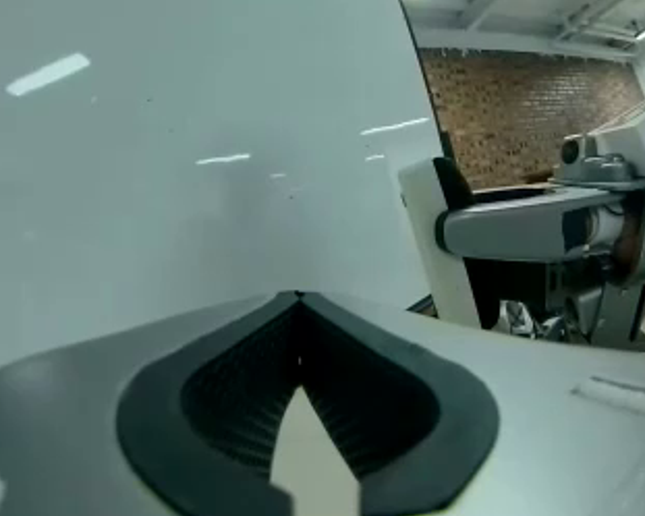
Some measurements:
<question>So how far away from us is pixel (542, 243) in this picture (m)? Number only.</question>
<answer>0.15</answer>
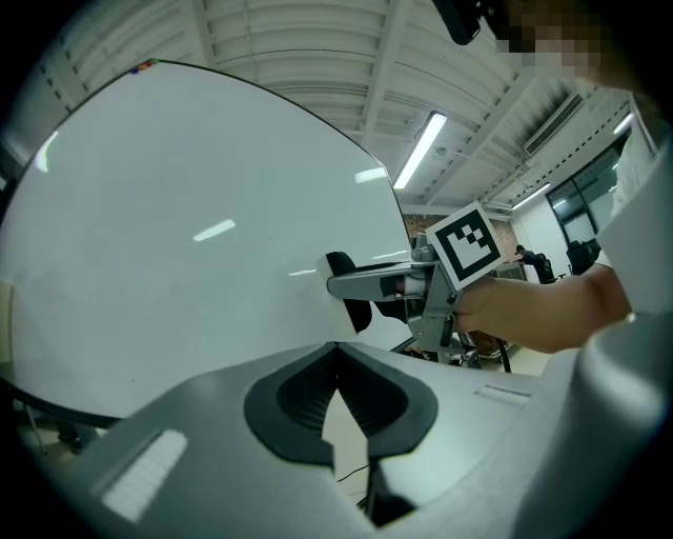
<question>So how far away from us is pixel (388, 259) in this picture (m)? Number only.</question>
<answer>0.53</answer>
